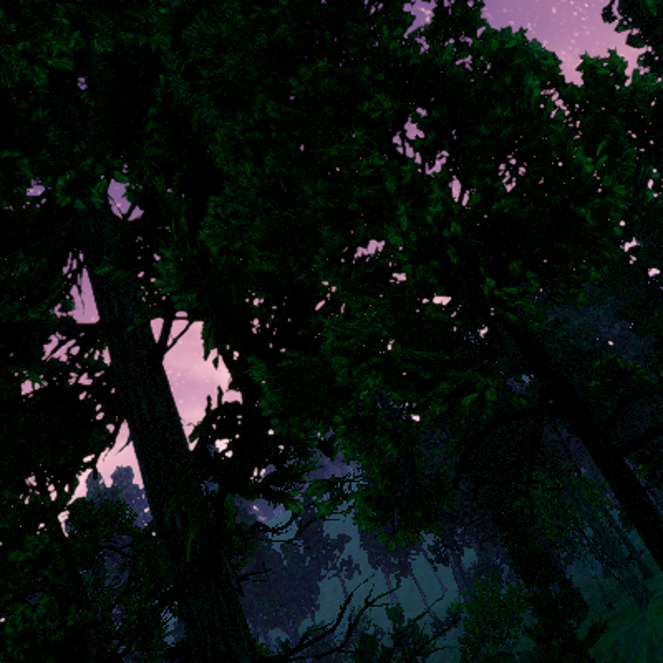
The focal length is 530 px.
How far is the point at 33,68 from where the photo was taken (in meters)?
7.10

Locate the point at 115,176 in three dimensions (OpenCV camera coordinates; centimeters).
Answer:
(-310, -233, 796)

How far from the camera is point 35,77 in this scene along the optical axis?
715cm

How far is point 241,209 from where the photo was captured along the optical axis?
828 cm

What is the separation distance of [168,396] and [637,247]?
170 ft

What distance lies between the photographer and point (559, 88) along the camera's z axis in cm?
596

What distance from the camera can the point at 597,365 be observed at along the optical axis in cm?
997

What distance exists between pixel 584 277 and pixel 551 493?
68394 mm

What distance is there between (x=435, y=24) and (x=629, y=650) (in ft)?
192

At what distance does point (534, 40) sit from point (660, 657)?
47.3 meters

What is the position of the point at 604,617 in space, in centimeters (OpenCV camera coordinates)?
(3021, 3078, 6001)

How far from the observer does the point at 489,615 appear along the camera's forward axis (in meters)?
54.4

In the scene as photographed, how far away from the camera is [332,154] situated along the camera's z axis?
7.40 metres

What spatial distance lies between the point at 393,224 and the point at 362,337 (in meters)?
1.26

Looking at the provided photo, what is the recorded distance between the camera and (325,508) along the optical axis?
806 centimetres

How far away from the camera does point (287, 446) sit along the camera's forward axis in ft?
49.3

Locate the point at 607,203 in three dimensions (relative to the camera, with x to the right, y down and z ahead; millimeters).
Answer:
(2664, -1246, 4687)
